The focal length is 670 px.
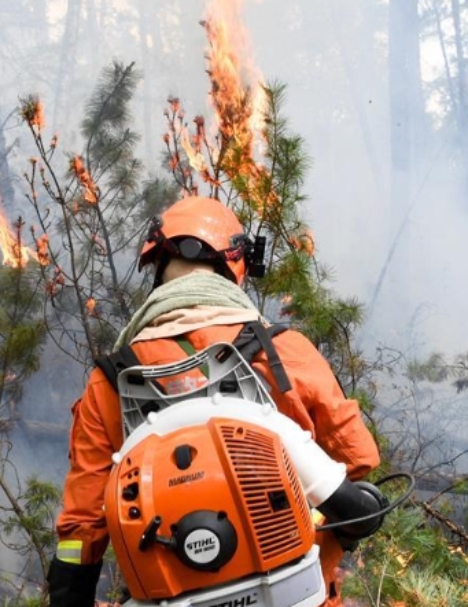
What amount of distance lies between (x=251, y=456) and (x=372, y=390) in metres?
3.94

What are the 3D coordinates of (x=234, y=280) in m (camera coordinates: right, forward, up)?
(0.00, 2.39, 0.08)

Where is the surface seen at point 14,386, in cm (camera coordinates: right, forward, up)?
(-164, 504, -62)

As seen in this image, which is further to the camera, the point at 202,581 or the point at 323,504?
the point at 323,504

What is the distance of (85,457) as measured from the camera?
2.05 meters

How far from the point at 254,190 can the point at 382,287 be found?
7100mm

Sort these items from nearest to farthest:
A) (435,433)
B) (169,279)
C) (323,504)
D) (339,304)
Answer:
(323,504), (169,279), (339,304), (435,433)

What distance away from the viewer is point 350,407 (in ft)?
6.61

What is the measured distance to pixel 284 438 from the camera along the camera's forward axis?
174 cm

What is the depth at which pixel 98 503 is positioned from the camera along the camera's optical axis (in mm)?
2018

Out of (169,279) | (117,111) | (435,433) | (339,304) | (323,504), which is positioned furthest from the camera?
(435,433)

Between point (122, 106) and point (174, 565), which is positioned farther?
point (122, 106)

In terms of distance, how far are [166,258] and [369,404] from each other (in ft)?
7.33

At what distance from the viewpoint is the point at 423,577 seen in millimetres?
2578

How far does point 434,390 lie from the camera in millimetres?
8191

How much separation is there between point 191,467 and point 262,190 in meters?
2.62

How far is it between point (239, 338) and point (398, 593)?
166cm

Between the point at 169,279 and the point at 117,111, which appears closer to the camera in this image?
the point at 169,279

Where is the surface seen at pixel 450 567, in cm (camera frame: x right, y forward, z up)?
(119, 363, -145)

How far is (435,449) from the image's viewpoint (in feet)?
24.7

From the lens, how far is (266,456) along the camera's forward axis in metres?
1.62

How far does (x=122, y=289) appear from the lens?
5.33 meters

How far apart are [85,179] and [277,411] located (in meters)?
3.31
